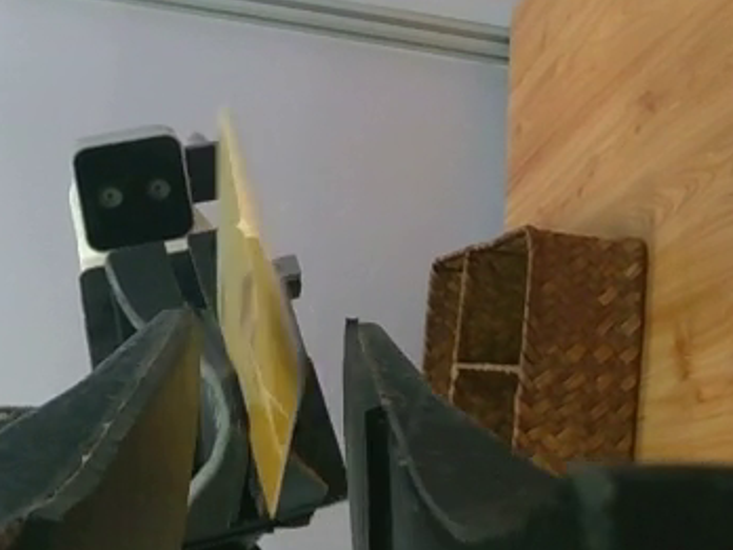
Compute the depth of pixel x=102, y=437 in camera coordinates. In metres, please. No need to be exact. 0.09 metres from the camera.
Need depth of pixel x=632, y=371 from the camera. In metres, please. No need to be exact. It's about 0.59 metres away.
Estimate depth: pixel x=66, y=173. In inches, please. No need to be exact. About 35 inches from the camera.
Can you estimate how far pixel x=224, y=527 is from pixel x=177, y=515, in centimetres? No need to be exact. It's about 15 centimetres.
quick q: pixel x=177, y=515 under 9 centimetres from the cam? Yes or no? No
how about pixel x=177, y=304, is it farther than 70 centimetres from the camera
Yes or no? No
